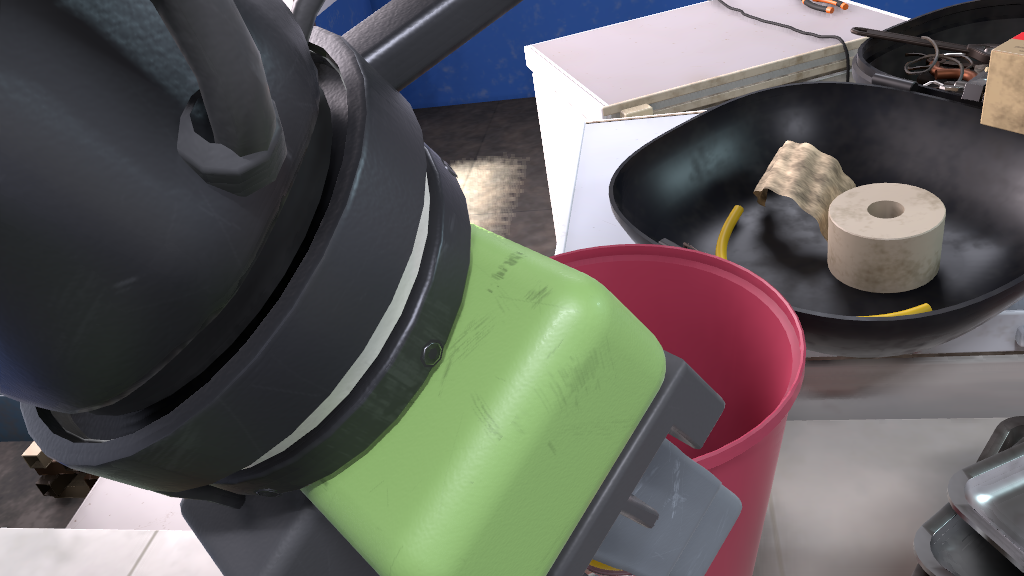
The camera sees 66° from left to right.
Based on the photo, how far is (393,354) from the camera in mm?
103

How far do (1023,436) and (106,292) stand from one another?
0.656m

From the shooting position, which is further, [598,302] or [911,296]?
[911,296]

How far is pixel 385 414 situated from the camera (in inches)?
4.16

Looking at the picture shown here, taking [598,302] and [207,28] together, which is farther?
[598,302]

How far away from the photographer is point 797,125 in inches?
36.54

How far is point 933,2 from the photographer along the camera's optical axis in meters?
3.440

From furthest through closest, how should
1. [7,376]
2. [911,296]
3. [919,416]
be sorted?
1. [919,416]
2. [911,296]
3. [7,376]

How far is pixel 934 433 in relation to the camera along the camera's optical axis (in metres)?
0.741

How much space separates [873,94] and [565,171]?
926 mm

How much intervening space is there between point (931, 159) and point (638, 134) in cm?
43.5

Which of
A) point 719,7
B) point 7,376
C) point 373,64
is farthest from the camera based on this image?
point 719,7

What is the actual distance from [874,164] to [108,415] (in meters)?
0.914

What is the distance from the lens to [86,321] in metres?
0.076

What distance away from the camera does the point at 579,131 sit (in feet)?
3.973

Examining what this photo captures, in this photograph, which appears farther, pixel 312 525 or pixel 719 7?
pixel 719 7

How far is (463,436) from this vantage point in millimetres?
102

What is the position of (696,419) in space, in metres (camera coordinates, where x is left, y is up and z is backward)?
(-0.031, -0.022, -0.130)

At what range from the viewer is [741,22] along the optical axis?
1664 mm

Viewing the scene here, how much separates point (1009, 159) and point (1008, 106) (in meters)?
0.063

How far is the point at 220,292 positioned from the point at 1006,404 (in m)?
0.880

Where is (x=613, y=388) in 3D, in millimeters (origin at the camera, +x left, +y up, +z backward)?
(-14, -14, -110)

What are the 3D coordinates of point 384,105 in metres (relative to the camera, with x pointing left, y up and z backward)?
(0.016, 0.024, -0.101)
